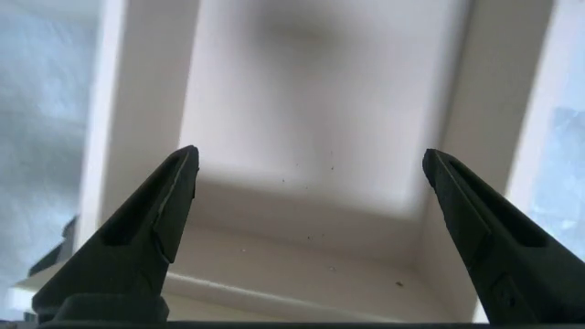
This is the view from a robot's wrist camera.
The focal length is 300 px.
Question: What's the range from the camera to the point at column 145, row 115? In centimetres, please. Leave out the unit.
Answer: 29.5

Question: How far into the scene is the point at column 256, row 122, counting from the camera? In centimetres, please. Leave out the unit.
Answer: 37.5

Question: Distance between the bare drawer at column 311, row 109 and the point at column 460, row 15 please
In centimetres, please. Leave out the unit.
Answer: 19.3

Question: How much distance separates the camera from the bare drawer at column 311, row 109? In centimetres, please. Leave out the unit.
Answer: 36.7

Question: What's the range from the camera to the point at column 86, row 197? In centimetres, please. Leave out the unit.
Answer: 24.1

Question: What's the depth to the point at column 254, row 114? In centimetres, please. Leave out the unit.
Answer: 37.4

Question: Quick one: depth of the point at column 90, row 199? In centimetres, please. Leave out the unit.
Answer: 24.2

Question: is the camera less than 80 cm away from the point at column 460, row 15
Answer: Yes.

